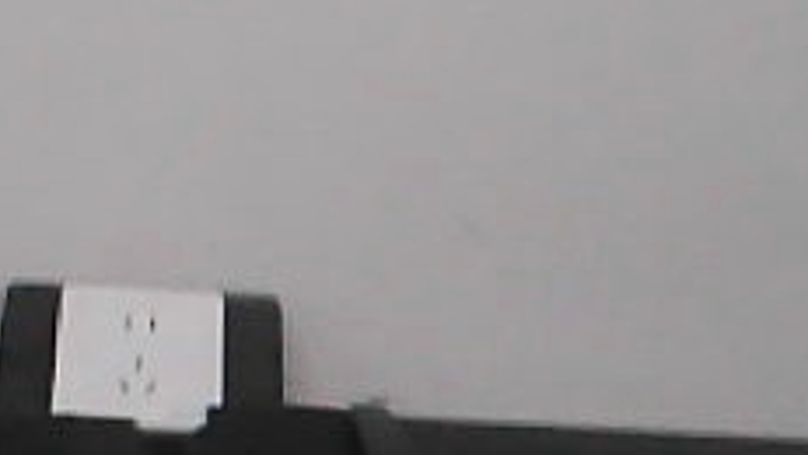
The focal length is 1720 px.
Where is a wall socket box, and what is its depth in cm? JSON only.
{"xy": [141, 348], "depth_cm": 88.3}
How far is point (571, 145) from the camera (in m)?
0.904
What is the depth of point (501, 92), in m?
0.899
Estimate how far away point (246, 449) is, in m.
0.108
